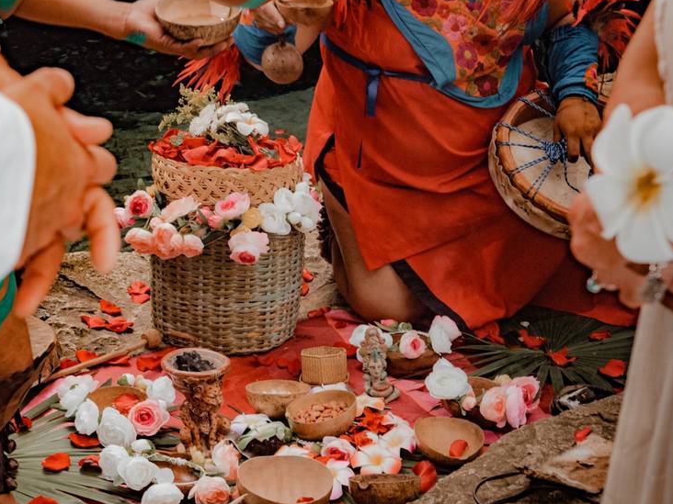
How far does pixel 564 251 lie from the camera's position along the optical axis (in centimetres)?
324

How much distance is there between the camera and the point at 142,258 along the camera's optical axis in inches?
149

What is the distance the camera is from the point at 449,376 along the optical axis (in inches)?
106

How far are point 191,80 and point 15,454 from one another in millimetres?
1537

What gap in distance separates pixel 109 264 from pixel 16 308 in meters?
0.12

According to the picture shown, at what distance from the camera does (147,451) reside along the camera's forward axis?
7.74 ft

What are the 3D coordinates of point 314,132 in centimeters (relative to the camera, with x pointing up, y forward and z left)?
(43, 341, 8)

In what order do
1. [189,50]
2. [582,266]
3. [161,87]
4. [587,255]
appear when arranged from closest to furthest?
[587,255], [189,50], [582,266], [161,87]

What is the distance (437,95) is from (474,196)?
14.4 inches

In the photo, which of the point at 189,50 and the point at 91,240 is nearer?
the point at 91,240

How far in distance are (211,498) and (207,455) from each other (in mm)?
208

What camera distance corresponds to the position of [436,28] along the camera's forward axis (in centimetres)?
299

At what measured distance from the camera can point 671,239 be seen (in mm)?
932

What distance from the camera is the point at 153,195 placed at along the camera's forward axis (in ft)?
9.63

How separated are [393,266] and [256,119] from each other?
0.67 m

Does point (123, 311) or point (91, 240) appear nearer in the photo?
point (91, 240)

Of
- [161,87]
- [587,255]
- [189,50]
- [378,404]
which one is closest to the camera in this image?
[587,255]

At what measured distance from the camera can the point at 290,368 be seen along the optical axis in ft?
9.63

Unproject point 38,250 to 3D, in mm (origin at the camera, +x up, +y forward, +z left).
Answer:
(2, 1049, 331)

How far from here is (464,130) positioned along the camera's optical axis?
3.11 m

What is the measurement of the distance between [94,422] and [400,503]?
821 millimetres

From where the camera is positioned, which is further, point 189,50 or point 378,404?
point 378,404

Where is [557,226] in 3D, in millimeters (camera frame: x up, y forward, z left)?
(77, 2848, -659)
